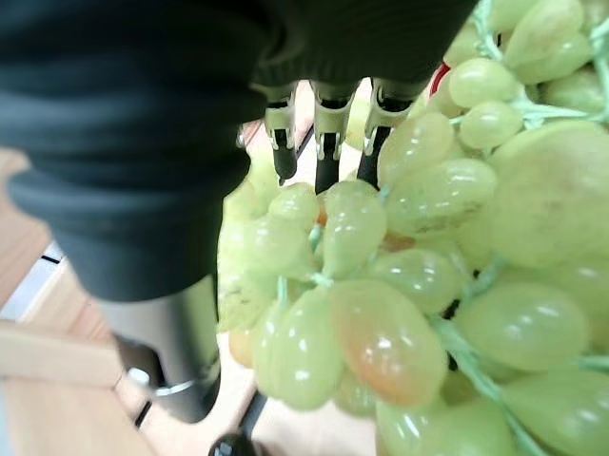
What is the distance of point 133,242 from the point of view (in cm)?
5.0

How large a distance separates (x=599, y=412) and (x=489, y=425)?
0.075 feet

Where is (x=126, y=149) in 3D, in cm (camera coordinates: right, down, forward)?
(-2.3, -1.3, 4.3)

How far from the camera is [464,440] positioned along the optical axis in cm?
7.6

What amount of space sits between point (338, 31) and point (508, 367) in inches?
3.63

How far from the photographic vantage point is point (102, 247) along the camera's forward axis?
50 mm

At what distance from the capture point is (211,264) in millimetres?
63

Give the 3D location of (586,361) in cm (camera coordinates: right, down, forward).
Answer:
(7.3, 2.9, 7.4)

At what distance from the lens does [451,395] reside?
0.09 meters

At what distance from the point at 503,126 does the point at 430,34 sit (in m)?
0.06

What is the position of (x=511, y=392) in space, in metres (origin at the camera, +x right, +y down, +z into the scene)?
(0.058, 0.039, 0.079)

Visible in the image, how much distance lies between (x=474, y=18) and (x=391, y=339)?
0.14m

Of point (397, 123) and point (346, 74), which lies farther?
point (397, 123)

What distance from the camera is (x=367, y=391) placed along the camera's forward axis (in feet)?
0.29

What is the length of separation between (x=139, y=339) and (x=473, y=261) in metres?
0.09

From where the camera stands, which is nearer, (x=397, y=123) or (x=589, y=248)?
(x=589, y=248)

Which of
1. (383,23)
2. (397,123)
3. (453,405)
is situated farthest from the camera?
(397,123)

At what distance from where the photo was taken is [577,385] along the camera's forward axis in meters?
0.07

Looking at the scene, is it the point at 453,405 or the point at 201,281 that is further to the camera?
the point at 453,405

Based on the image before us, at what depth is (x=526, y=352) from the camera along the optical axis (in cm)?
7.3

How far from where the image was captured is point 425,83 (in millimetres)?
91

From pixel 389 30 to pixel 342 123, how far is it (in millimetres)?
72

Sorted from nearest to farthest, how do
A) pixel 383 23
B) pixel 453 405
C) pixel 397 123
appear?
pixel 383 23
pixel 453 405
pixel 397 123
